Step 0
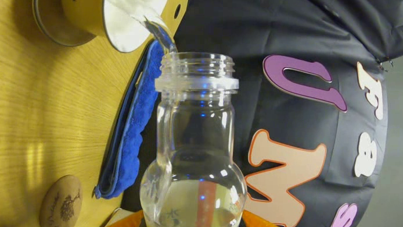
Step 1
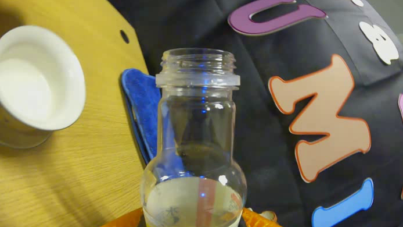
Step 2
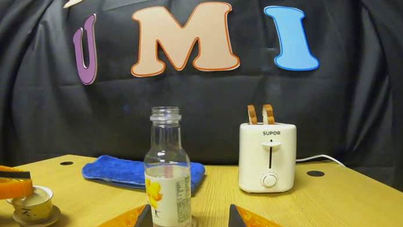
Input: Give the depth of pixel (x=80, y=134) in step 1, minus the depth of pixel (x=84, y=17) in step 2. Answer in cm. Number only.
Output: -45.9
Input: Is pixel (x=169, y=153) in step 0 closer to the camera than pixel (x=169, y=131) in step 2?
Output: Yes.
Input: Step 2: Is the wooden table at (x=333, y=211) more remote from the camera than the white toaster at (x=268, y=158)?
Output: No.
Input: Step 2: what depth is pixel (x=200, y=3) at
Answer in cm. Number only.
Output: 58.6
